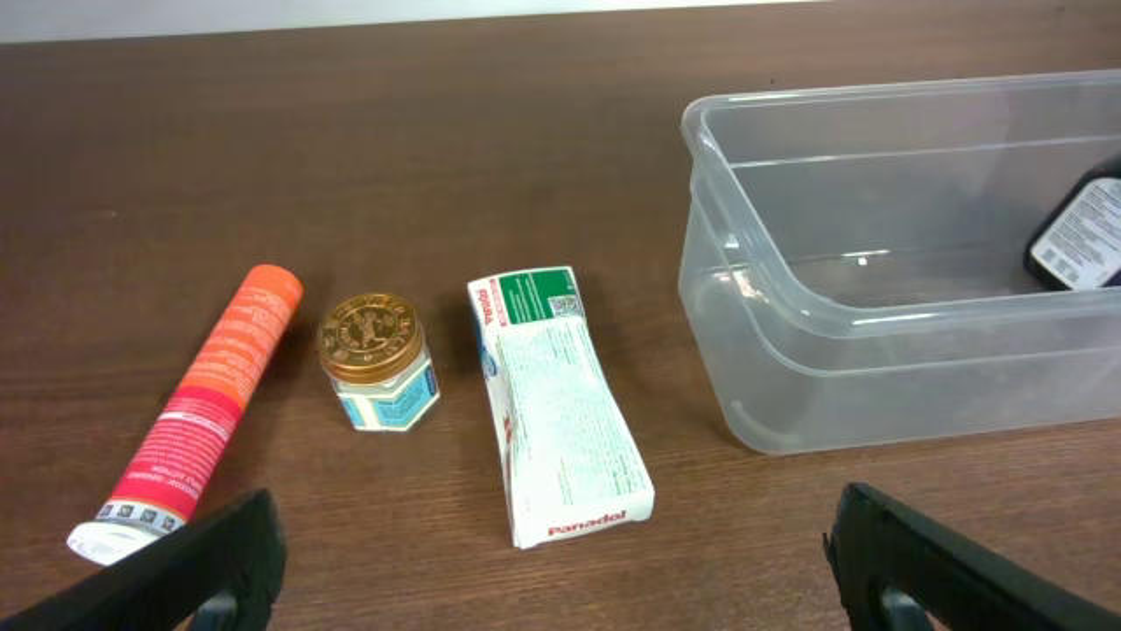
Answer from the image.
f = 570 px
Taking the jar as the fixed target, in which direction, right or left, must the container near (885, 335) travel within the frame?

left

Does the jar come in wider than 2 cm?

yes

